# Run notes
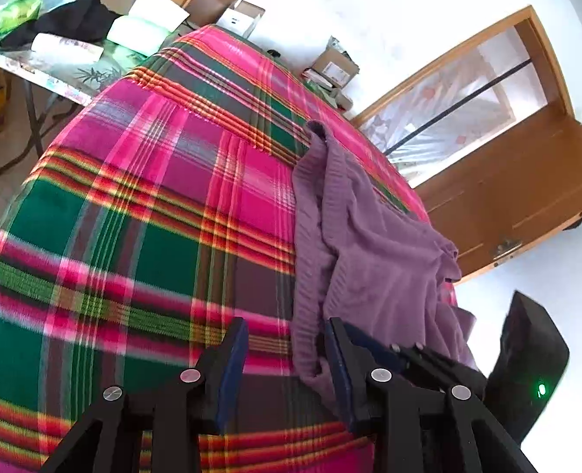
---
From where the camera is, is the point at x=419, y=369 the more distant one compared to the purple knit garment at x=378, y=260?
No.
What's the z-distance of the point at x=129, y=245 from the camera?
4.9 inches.
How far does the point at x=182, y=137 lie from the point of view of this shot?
7.4 inches.
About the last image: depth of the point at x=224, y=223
7.1 inches.
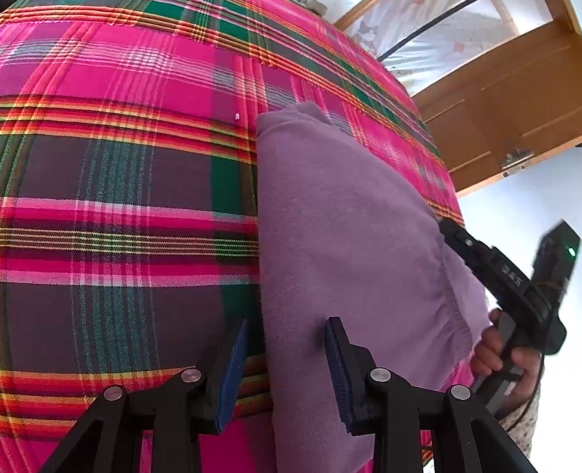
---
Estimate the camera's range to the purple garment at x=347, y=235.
5.9 inches.
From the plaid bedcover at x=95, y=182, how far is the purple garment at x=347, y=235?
5.4 inches.
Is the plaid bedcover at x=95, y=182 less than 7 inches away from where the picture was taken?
Yes.
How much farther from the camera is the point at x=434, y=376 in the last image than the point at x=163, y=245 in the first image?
1.7 inches.
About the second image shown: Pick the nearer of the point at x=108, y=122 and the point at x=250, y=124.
The point at x=108, y=122.
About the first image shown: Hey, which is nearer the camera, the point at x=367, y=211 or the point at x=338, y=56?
The point at x=367, y=211.
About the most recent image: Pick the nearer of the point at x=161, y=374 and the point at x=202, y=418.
The point at x=202, y=418.
